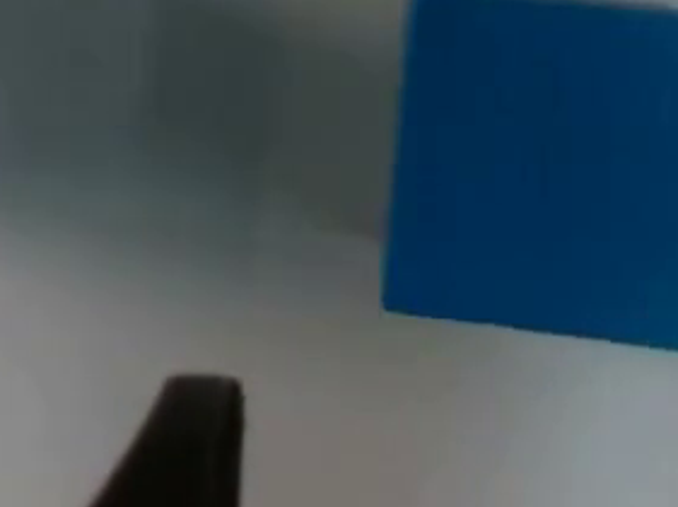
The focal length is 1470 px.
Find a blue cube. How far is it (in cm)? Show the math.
Location: (568, 126)
Endpoints: (539, 330), (580, 2)
Apparent size = √((580 - 539)² + (330 - 2)²) = 331 px
Real size ≈ 5.0 cm
Distance from the camera = focal length · real size / apparent size = 1470 · 5.0 / 331 = 22.2 cm
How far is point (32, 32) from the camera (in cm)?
27.5
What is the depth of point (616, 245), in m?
0.219
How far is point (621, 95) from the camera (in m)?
0.218
